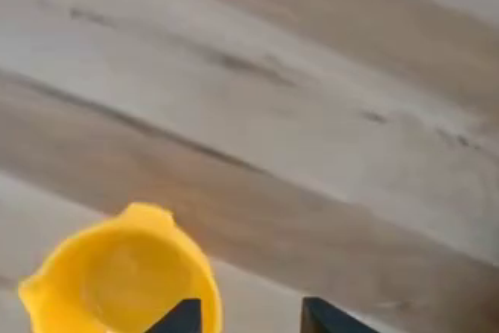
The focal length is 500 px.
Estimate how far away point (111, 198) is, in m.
0.218
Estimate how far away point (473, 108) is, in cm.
20.6
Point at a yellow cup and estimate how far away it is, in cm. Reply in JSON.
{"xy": [128, 268], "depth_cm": 21.5}
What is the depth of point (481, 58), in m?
0.201
